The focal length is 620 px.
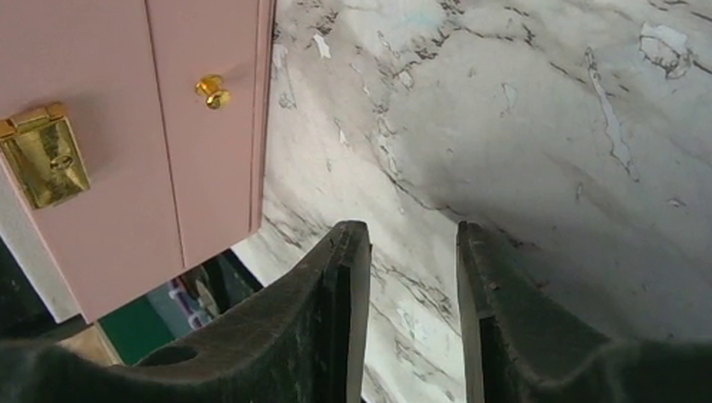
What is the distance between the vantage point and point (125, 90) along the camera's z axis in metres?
0.169

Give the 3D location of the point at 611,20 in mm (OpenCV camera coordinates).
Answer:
(39, -28, 90)

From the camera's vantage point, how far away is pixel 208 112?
0.648ft

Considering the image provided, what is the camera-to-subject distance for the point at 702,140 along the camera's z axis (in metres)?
0.086

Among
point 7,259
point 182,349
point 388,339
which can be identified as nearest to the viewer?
point 182,349

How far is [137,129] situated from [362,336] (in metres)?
0.092

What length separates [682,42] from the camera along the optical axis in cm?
8.2

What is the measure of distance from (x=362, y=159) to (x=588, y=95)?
88 mm

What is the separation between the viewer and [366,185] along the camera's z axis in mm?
185

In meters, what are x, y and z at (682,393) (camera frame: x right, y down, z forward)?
(0.017, 0.010, 0.030)

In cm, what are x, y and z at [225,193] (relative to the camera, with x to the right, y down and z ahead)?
(-4.9, -0.3, 24.6)

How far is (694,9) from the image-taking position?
78 millimetres

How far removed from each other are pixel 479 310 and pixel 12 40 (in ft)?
0.369

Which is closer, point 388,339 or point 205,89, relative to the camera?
point 205,89

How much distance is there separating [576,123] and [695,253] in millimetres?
29

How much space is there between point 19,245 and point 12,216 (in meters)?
0.017

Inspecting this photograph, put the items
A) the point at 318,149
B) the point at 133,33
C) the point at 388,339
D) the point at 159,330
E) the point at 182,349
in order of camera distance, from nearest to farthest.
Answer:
the point at 182,349
the point at 133,33
the point at 318,149
the point at 388,339
the point at 159,330

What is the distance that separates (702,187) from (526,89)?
1.42 inches

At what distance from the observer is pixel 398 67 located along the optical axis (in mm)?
143

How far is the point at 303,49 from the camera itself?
0.582 feet

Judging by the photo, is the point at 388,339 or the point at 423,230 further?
the point at 388,339

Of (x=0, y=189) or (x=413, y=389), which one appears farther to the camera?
(x=413, y=389)

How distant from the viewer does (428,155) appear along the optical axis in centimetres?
15.0
